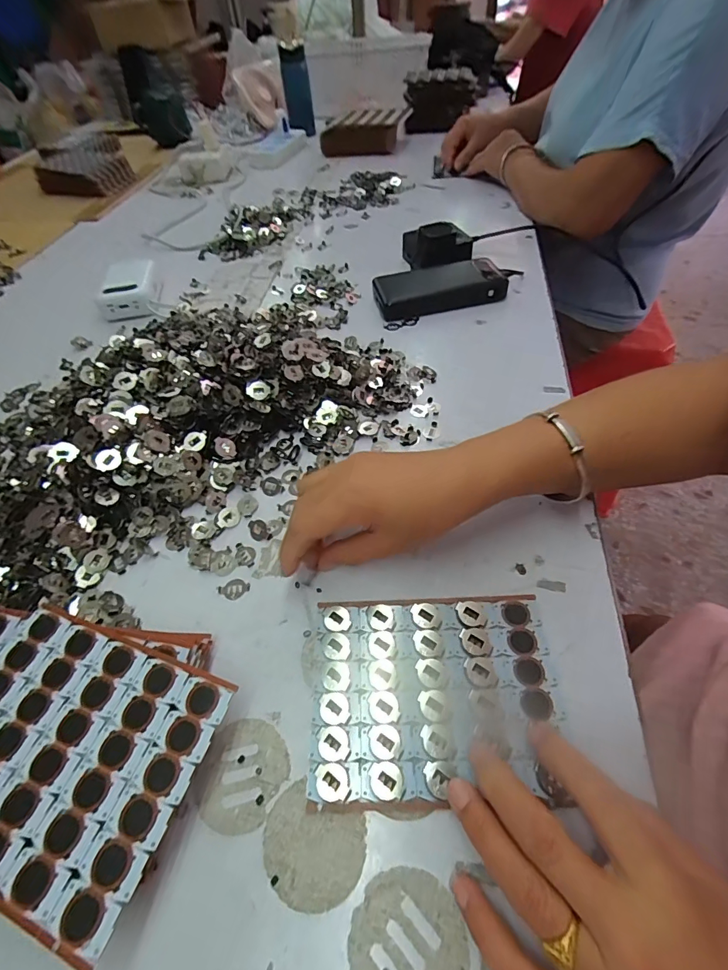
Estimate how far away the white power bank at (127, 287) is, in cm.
58.0
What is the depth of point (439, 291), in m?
0.517
